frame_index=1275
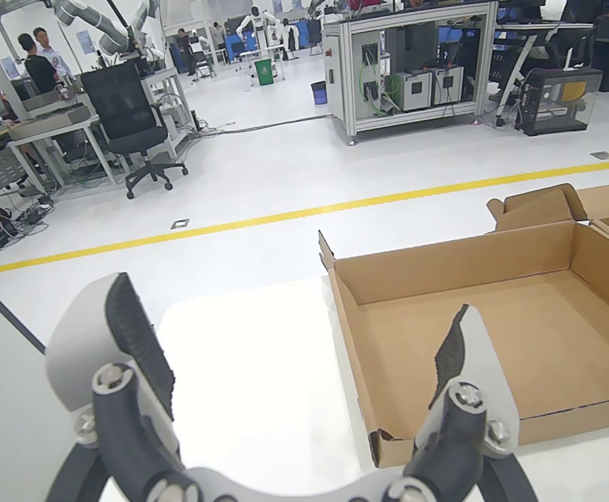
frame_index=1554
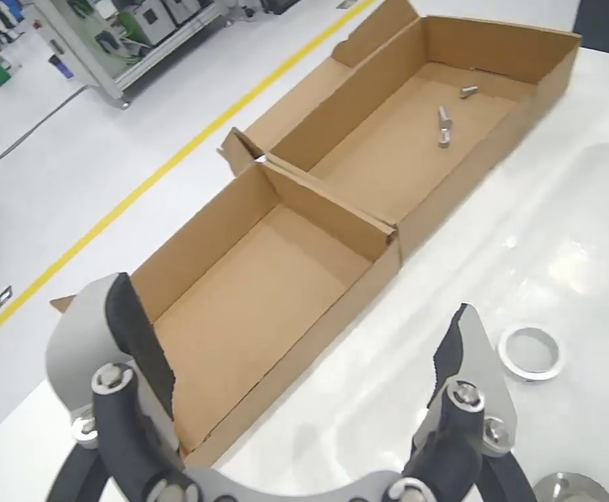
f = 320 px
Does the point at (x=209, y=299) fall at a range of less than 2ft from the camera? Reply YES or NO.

YES

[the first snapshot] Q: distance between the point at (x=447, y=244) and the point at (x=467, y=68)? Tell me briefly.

Straight-line distance, the point at (x=447, y=244) to the point at (x=467, y=68): 11.4ft.

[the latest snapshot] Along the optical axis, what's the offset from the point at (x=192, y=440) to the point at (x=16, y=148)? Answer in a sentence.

Taking the point at (x=192, y=440) as the reference, the point at (x=16, y=148) is farther away by 9.2ft.

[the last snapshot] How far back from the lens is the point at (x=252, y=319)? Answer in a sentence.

The distance from the camera to the point at (x=252, y=319) is 1.2ft.

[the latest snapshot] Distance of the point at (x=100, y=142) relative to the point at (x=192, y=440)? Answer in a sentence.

The distance of the point at (x=192, y=440) from the point at (x=100, y=142) is about 9.3ft.

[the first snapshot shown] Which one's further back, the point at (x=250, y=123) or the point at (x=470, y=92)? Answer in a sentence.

Seen from the camera, of the point at (x=250, y=123) and the point at (x=470, y=92) the further one is the point at (x=250, y=123).

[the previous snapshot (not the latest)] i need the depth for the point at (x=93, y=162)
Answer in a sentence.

Relative to the camera, the point at (x=93, y=162) sits at a depth of 12.3ft.

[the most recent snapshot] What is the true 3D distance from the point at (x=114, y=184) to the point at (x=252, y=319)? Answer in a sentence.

The point at (x=114, y=184) and the point at (x=252, y=319) sit about 7.1ft from each other.

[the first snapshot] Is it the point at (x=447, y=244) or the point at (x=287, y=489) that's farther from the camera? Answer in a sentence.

Between the point at (x=447, y=244) and the point at (x=287, y=489), the one lying at greater depth is the point at (x=447, y=244).

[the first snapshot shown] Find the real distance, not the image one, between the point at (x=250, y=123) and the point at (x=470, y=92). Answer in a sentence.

The vector from the point at (x=250, y=123) to the point at (x=470, y=92) has a length of 8.2ft.

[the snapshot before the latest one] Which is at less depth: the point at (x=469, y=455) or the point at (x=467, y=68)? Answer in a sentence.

For the point at (x=469, y=455) versus the point at (x=467, y=68), closer to the camera is the point at (x=469, y=455).

